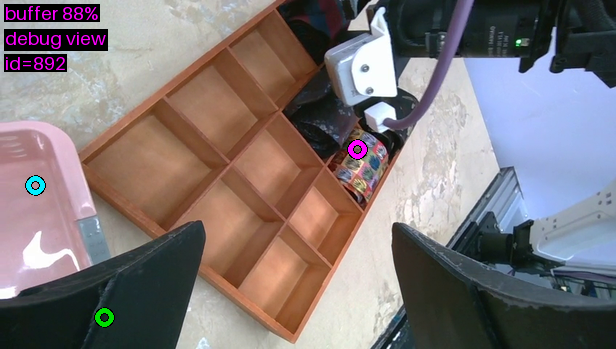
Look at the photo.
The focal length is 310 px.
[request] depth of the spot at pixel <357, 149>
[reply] 39.6 centimeters
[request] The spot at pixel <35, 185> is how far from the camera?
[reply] 24.6 centimeters
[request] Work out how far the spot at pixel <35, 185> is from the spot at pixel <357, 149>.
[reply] 31.6 centimeters
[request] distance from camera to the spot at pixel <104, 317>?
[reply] 7.6 centimeters
